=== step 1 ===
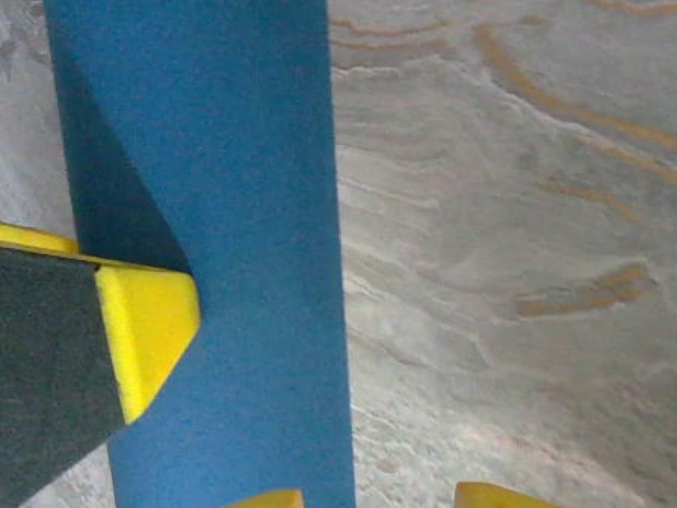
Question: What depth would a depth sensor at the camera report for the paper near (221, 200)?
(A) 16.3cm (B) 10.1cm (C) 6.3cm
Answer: (A)

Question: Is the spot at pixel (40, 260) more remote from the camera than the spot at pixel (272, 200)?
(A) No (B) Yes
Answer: (A)

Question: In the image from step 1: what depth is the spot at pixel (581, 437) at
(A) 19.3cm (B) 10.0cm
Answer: (B)

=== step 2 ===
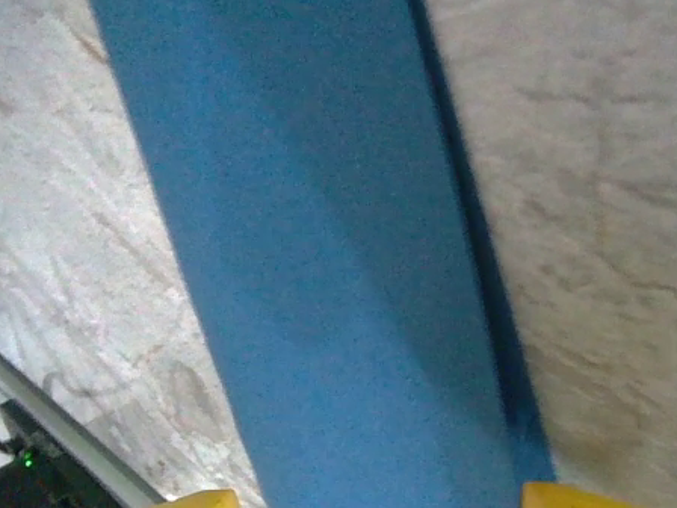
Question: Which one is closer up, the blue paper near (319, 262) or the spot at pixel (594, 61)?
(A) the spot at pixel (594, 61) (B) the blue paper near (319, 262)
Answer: (A)

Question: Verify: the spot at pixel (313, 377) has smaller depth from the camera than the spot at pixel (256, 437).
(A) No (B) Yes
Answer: (B)

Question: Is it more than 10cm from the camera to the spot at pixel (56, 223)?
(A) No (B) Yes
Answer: (B)

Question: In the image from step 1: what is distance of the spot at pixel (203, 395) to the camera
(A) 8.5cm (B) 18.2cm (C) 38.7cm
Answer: (B)

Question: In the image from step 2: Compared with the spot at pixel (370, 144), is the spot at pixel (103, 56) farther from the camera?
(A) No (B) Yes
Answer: (B)

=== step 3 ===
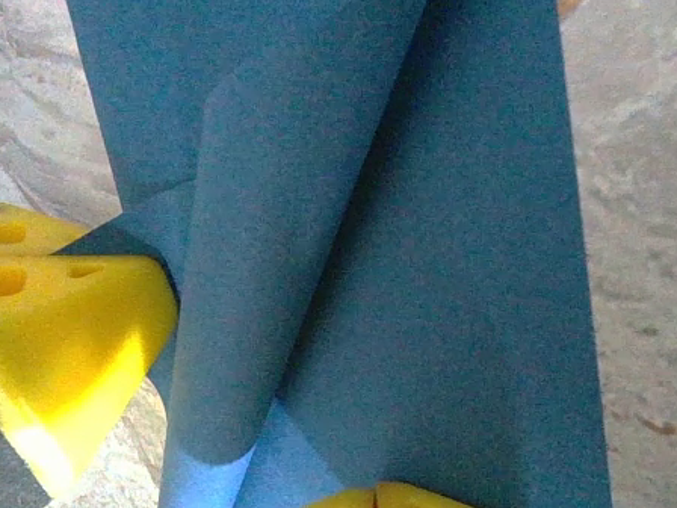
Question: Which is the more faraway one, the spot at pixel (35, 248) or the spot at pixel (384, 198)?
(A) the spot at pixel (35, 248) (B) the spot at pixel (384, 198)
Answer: (A)

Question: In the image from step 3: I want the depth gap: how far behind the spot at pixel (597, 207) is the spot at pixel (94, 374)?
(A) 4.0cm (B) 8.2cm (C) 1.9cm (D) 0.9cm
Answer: (A)

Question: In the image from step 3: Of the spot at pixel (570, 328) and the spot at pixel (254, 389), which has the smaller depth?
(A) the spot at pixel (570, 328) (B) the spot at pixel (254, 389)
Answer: (A)

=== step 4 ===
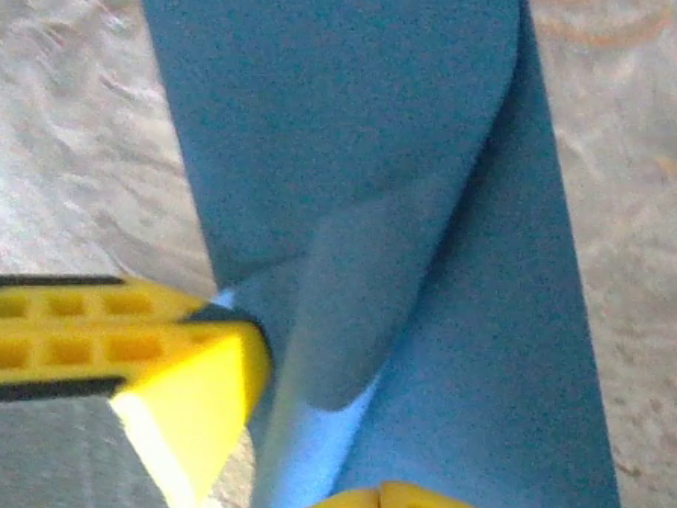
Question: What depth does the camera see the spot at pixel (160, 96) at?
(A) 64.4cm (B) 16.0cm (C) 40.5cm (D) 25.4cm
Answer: (B)

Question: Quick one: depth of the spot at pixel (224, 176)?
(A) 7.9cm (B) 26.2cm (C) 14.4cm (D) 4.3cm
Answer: (C)

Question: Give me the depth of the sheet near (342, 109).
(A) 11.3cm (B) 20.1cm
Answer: (A)

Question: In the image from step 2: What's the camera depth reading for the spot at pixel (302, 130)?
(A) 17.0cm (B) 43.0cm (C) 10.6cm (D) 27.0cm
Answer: (C)

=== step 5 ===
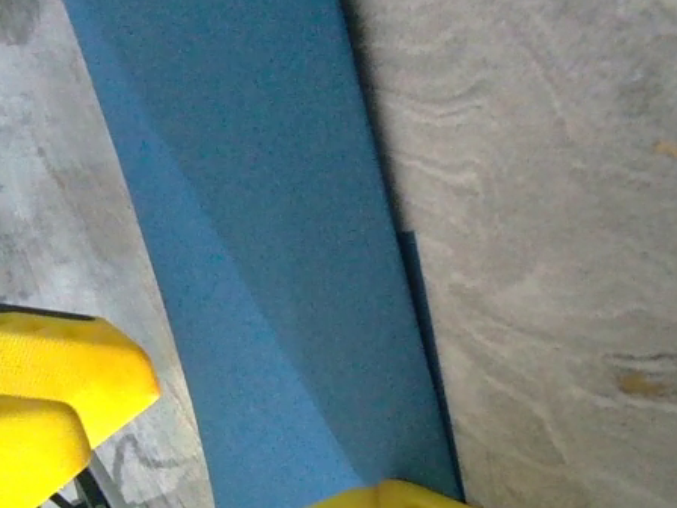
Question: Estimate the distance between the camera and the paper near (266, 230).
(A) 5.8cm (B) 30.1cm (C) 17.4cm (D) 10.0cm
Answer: (D)

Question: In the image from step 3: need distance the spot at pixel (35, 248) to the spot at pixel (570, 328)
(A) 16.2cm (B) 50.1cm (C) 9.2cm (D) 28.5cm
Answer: (C)

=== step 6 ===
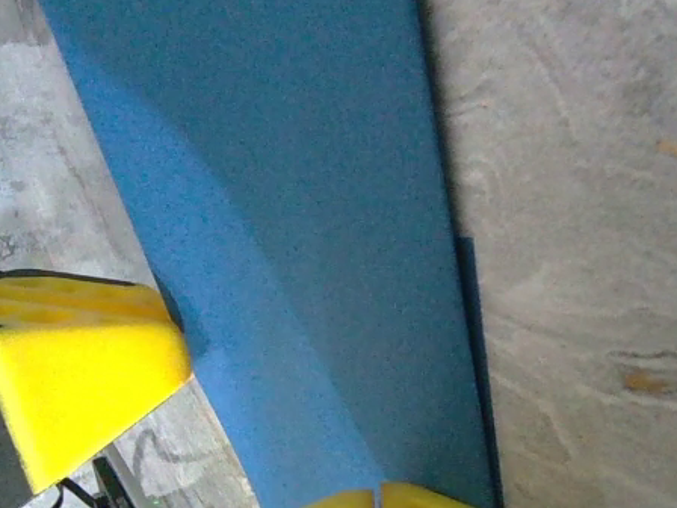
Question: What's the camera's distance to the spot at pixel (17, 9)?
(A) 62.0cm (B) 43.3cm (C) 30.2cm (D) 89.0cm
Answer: (C)

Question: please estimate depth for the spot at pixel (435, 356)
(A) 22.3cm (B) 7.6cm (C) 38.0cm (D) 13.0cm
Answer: (B)

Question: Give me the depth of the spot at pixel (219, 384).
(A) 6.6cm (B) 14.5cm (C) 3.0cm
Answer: (B)

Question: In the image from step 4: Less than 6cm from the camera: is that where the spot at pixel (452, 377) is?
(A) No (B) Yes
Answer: (A)

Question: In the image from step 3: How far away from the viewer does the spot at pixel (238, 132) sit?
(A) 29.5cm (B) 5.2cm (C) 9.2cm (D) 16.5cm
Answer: (C)

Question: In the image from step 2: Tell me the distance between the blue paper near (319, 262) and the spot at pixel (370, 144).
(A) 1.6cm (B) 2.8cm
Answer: (B)

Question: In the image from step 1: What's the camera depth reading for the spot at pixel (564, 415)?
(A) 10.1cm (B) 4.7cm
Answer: (A)

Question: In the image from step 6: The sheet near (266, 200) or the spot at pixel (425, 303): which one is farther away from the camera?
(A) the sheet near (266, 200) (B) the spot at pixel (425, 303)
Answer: (A)

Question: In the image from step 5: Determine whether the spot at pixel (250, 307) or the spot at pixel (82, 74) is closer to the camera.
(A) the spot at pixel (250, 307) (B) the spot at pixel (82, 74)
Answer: (A)

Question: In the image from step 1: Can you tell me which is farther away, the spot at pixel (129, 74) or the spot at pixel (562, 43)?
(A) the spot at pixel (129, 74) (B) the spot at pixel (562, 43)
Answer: (A)

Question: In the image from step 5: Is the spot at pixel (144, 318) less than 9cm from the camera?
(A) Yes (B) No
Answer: (B)

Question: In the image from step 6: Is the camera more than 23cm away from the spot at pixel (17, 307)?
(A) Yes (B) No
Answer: (B)

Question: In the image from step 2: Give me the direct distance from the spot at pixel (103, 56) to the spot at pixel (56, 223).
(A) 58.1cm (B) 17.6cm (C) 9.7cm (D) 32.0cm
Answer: (C)

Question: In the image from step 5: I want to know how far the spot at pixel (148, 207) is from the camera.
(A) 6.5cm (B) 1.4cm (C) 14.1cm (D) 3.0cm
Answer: (C)

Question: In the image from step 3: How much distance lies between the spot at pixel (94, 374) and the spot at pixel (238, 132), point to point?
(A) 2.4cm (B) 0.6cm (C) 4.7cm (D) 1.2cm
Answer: (C)

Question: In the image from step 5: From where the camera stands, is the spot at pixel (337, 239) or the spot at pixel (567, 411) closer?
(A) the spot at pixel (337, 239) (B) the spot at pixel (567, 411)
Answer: (B)

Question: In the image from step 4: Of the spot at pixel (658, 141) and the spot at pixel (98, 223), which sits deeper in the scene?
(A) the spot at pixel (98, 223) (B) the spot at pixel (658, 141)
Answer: (A)

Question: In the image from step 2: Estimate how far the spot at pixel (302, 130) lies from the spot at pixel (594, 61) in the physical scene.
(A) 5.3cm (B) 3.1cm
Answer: (A)

